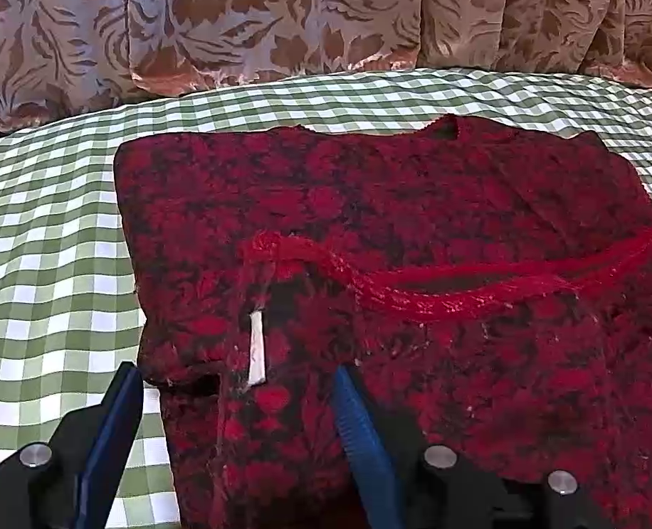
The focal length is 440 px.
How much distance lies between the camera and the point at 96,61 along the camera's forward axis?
0.386 m

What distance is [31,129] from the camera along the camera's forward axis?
388mm

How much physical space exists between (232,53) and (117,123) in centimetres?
17.1

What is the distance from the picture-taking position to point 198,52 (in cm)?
45.0

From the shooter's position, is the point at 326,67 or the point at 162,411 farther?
the point at 326,67

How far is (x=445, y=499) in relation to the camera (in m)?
0.069

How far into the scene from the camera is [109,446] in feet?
0.254

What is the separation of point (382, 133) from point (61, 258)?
29.1 centimetres

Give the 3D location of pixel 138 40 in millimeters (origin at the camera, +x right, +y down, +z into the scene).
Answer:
(-186, -239, 386)

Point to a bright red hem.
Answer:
(484, 287)

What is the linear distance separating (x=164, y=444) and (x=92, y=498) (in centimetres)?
12.8

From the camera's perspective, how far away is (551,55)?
0.599 metres

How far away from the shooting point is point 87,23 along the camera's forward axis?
344 mm

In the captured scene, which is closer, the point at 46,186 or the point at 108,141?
the point at 46,186

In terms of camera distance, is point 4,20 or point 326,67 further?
point 326,67

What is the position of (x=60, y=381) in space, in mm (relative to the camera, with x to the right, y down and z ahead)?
(-136, 63, 193)

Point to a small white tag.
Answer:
(256,351)

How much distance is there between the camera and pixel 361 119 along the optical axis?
40.2 cm

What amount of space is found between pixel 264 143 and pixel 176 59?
27.8 centimetres

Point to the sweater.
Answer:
(434, 301)
